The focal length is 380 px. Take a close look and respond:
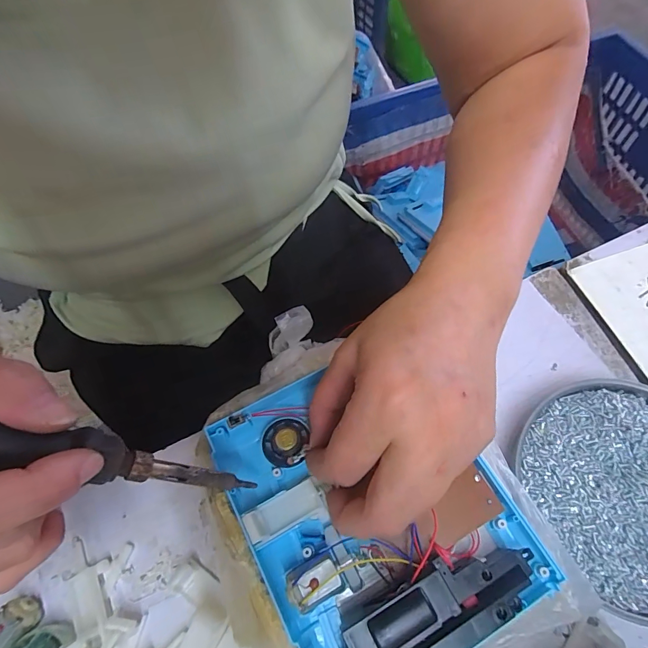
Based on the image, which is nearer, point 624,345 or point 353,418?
point 353,418

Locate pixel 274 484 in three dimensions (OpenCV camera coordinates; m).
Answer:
(-0.028, 0.095, 0.215)

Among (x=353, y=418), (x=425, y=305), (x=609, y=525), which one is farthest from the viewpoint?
(x=609, y=525)

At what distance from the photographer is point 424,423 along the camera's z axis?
155 mm

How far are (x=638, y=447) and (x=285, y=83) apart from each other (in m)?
0.29

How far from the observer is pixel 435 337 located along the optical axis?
0.575 feet

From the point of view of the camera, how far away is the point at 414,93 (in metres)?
0.92

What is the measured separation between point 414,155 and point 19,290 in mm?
991

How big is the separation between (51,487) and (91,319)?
10.55 inches

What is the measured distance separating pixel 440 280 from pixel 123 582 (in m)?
0.25

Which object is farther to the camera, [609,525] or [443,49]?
[443,49]

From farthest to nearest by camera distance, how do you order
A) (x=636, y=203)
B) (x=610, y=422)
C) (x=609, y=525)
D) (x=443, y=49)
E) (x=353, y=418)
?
1. (x=636, y=203)
2. (x=443, y=49)
3. (x=610, y=422)
4. (x=609, y=525)
5. (x=353, y=418)

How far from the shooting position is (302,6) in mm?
195

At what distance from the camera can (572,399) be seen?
0.809 ft

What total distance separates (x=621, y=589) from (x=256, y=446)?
0.724 feet

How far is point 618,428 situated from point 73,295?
451 millimetres

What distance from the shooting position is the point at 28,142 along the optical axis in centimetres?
17.5

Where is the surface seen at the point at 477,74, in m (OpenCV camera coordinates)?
(0.101, -0.158, 0.265)

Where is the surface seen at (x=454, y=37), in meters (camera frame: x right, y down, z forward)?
(0.081, -0.170, 0.252)

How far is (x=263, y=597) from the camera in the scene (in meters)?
0.18

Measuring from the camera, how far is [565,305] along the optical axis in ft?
0.99

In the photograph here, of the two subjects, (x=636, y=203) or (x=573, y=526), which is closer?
(x=573, y=526)

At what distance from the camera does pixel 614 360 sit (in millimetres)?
277
